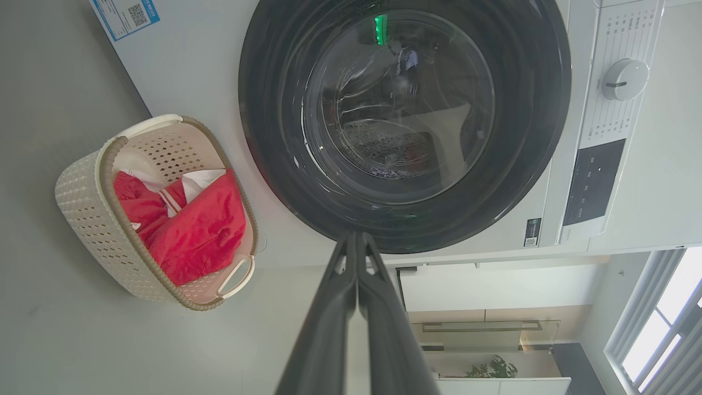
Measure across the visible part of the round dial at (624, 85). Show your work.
Physical span ≈ 5.2 cm
Edges: (622, 101), (628, 58)
Apparent span = √((628 - 622)² + (101 - 58)²) = 43 px
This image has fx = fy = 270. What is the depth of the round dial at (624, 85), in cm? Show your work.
Distance from the camera = focal length · physical span / apparent span = 270 · 5.2 / 43 = 32.7 cm
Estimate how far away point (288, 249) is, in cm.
55.6
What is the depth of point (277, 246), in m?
0.552
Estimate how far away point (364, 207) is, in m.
0.495
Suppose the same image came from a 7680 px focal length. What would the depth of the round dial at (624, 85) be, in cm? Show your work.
Distance from the camera = focal length · physical span / apparent span = 7680 · 5.2 / 43 = 928.7 cm
